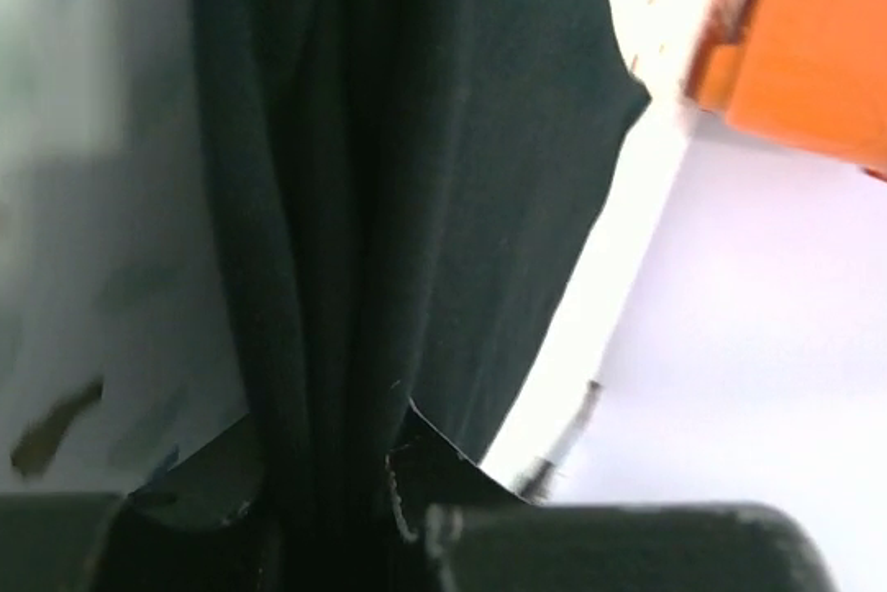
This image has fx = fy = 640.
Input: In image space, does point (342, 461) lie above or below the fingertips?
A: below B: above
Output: A: below
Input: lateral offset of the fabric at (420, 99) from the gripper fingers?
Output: right 16 millimetres
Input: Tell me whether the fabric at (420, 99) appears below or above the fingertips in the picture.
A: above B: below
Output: A: above
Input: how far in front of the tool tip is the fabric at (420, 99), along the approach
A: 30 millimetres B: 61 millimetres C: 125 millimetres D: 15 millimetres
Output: A: 30 millimetres
